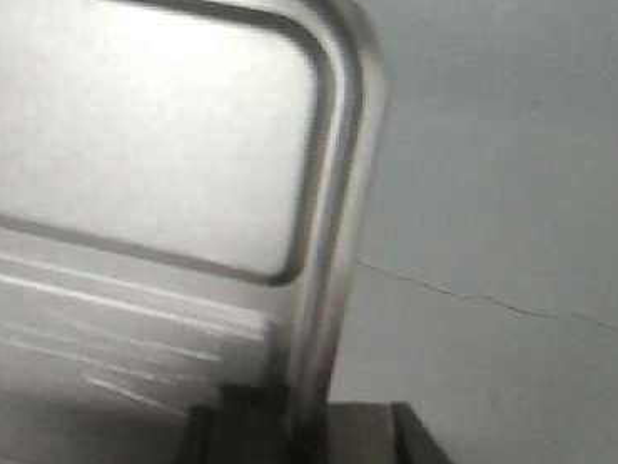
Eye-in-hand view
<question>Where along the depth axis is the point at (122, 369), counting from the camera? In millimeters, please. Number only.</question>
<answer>115</answer>
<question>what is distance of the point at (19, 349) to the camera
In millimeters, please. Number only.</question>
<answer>114</answer>
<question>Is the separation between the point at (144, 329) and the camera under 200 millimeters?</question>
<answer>Yes</answer>
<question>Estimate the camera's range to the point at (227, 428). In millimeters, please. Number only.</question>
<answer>103</answer>
